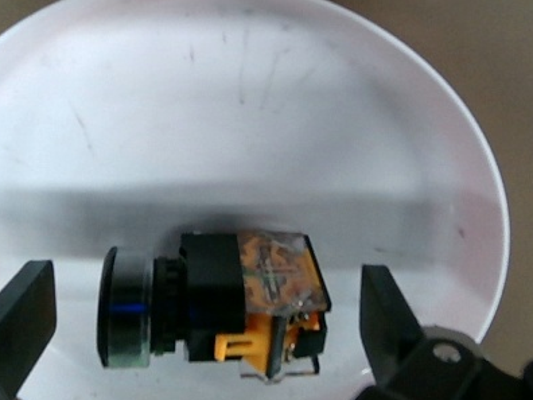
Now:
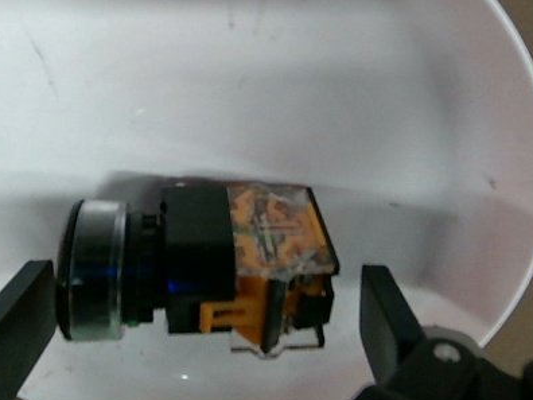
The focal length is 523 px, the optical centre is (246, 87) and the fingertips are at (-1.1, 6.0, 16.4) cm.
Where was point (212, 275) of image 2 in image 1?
[225, 311]
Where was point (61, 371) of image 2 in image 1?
[86, 396]
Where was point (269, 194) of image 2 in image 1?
[272, 241]
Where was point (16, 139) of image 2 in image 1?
[58, 191]
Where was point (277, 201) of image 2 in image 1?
[279, 247]
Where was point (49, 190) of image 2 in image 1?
[84, 235]
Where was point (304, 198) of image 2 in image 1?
[302, 244]
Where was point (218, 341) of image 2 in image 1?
[230, 368]
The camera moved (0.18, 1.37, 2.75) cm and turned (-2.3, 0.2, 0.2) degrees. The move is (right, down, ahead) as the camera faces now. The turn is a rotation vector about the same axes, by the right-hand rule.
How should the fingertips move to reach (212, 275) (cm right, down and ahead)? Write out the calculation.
Same point in image 1: (225, 311)
Lens distortion: small
With the camera's turn undone = (225, 311) rotated by (2.3, -0.2, -0.2) degrees = (224, 287)
Disparity in x = 224 - 212 = 12 px
Pixels from centre = 224 - 246 = -22 px
Depth = (focal length * move right - pixels from centre * move ahead) / disparity = (523 * 0.18 - (-22) * 2.75) / 12 = (94.14 - (-60.5)) / 12 = 154.64 / 12 = 12.9 cm
Right of the camera = (x - centre x) * depth / focal length = (212 - 246) * 12.9 / 523 = -0.8 cm
Down from the camera = (y - centre y) * depth / focal length = (275 - 87) * 12.9 / 523 = 4.6 cm
From the fingertips = (right, down, depth) - fingertips = (-0.8, 4.6, 12.9) - (-1.1, 6.0, 16.4) = (0.3, -1.4, -3.5) cm
Would closing now pinch that exact spot? maybe
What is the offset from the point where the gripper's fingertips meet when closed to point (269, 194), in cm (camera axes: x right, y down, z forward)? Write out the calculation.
Same point in image 1: (272, 241)
Lens distortion: small
With the camera's turn undone = (272, 241) rotated by (2.3, -0.2, -0.2) degrees = (270, 218)
Disparity in y = 218 - 194 = 24 px
Pixels from centre = 218 - 87 = 131 px
Depth = (focal length * move down - pixels from centre * move ahead) / disparity = (523 * 1.37 - 131 * 2.75) / 24 = (716.51 - 360.25) / 24 = 356.26 / 24 = 14.8 cm
Right of the camera = (x - centre x) * depth / focal length = (269 - 246) * 14.8 / 523 = 0.7 cm
Down from the camera = (y - centre y) * depth / focal length = (194 - 87) * 14.8 / 523 = 3.0 cm
From the fingertips = (right, down, depth) - fingertips = (0.7, 3.0, 14.8) - (-1.1, 6.0, 16.4) = (1.8, -3.0, -1.6) cm
Would closing now pinch that exact spot? no
